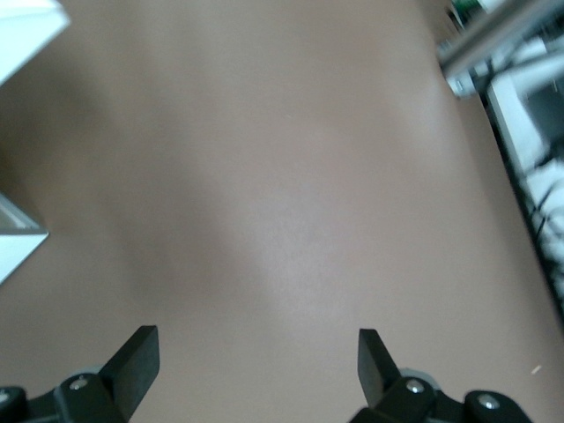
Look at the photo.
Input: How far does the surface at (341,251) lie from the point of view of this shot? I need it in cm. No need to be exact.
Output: 45cm
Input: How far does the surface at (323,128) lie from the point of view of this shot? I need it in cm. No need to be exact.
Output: 46cm
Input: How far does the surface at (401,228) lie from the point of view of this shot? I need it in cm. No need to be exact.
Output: 46cm
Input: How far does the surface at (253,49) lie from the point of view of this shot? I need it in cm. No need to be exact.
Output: 45cm
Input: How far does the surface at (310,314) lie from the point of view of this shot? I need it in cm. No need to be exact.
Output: 44cm
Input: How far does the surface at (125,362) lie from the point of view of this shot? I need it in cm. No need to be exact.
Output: 12cm
